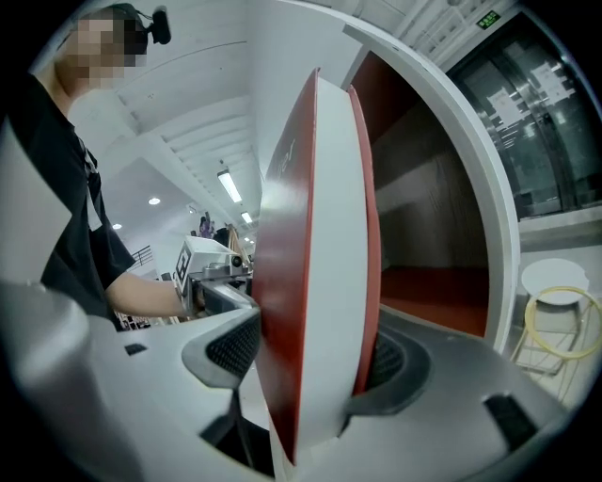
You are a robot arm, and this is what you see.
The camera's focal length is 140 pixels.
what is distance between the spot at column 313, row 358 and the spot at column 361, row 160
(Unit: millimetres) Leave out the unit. 94
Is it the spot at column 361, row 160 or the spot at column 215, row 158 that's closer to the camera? spot at column 361, row 160
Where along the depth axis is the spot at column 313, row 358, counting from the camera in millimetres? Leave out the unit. 48
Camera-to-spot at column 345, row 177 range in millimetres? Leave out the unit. 61
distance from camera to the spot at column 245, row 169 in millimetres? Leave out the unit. 2531
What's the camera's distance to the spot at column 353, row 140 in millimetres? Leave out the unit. 66
